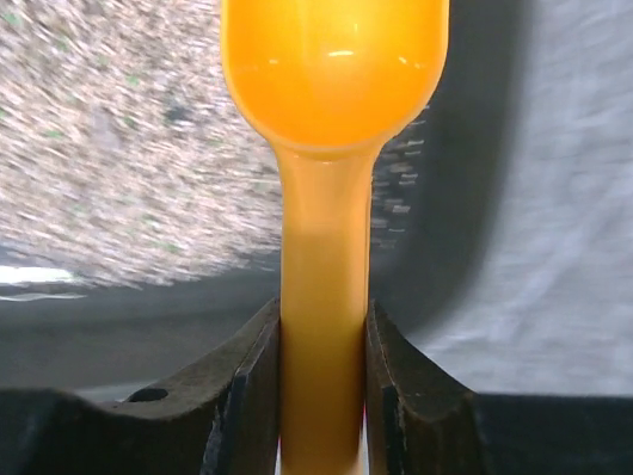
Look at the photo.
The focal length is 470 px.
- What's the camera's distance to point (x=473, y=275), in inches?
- 12.1in
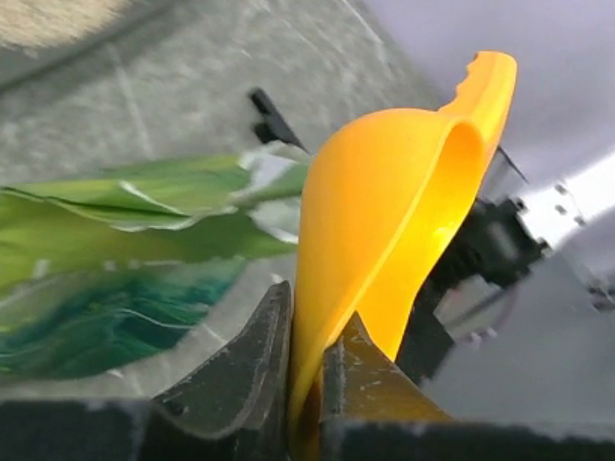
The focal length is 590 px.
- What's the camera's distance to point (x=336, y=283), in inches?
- 4.7in
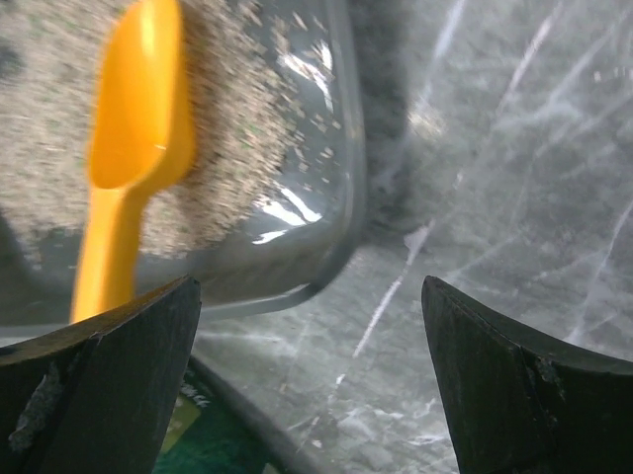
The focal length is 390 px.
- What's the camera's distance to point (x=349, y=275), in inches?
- 9.3in
